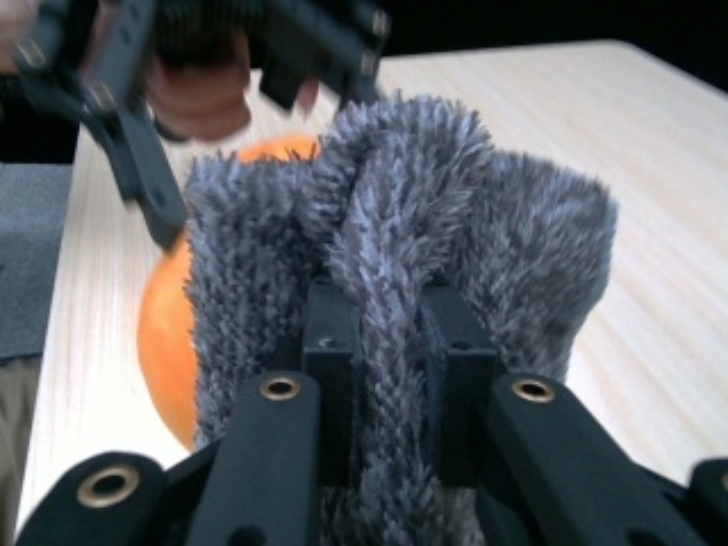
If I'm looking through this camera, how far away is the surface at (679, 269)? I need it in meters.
around 0.317 m

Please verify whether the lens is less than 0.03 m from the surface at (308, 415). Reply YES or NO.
NO

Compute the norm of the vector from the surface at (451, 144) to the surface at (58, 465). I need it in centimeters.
around 20.8 cm

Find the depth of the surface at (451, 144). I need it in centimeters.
around 8.6 cm

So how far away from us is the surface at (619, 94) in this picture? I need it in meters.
around 0.506 m

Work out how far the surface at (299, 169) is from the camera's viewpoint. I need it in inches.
around 3.6 in

